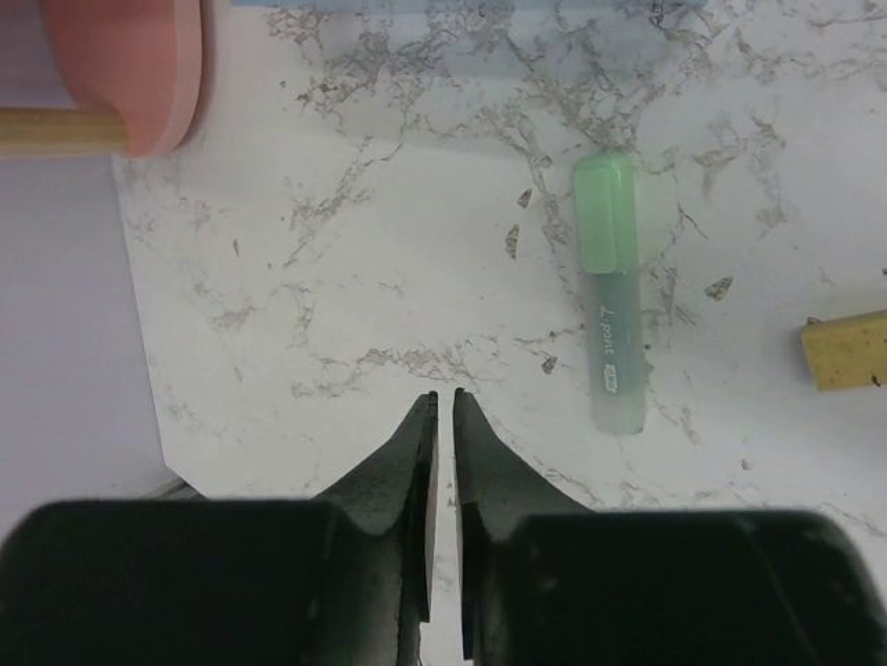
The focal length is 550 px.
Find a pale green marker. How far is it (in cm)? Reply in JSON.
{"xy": [602, 179], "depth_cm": 20.9}
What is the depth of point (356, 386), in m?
0.357
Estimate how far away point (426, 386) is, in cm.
32.0
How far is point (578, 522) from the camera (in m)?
0.033
